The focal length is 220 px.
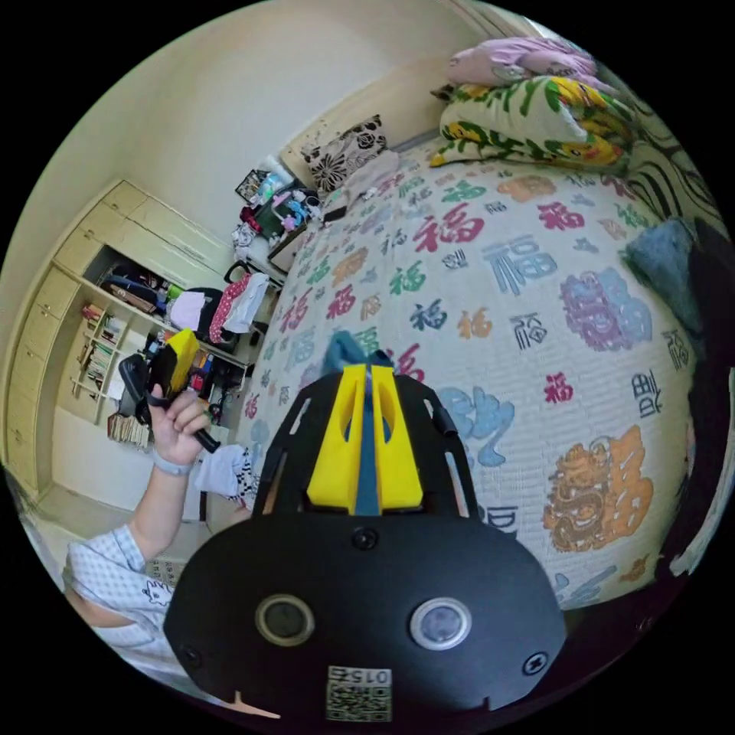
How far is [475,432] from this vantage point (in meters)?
0.30

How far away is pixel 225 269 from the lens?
2004mm

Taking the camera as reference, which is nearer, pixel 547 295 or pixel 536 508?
pixel 536 508

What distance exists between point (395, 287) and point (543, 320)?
1.150 ft

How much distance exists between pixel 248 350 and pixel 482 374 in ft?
8.54

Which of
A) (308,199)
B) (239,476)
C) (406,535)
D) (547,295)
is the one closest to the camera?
(406,535)

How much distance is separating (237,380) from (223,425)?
672 millimetres

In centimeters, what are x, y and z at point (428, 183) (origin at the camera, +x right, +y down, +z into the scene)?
(23.7, -76.0, 64.4)

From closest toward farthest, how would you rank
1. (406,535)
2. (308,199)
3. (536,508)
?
(406,535)
(536,508)
(308,199)

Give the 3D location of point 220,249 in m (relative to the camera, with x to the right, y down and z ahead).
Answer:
(-1.750, -1.457, 1.925)

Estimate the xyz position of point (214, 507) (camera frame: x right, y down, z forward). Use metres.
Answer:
(-1.797, 1.551, 1.832)

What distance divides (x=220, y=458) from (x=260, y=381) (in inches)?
13.47

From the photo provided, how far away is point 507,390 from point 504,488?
145 mm

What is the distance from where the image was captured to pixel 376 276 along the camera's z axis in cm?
59.0

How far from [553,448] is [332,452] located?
0.31m

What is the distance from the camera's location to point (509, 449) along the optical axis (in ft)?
0.85

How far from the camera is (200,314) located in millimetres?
1398

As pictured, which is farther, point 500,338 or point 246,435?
point 246,435

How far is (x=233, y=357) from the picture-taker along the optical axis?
2117 millimetres

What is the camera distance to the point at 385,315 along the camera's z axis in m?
0.51

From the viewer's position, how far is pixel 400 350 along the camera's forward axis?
0.44 meters

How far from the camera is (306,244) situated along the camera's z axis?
116.2 cm

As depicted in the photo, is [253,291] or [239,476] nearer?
[239,476]
